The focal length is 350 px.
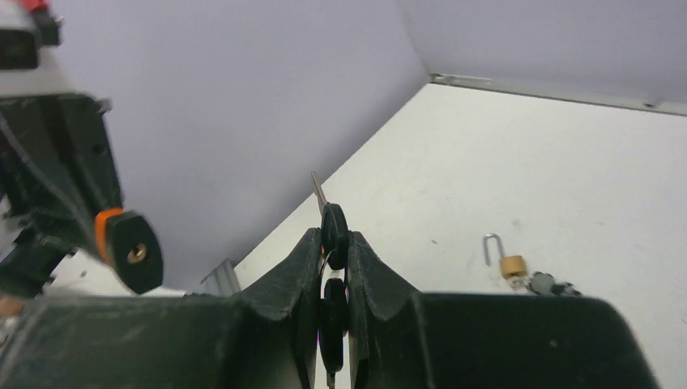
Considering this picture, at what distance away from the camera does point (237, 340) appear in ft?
0.117

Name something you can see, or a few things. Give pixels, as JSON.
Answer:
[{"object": "key", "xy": [334, 230]}]

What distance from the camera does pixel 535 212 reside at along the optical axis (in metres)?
0.518

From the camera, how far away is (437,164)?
713mm

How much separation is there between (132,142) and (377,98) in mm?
594

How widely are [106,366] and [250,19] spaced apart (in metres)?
0.826

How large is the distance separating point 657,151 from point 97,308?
2.109 feet

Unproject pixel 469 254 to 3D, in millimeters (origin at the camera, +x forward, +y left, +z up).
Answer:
(533, -195, -92)

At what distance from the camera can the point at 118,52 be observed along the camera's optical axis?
0.657 metres

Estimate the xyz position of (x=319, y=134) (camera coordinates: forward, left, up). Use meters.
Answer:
(0.909, 0.055, 0.154)

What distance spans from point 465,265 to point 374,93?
56.8 cm

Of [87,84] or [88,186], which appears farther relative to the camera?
[87,84]

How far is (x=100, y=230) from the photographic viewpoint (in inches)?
7.86

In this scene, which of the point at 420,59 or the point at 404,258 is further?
the point at 420,59

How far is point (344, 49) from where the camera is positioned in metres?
0.860

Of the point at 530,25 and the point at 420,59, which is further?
the point at 420,59

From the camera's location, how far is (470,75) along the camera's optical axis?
863 mm

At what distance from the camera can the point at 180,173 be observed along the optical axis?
2.579 ft
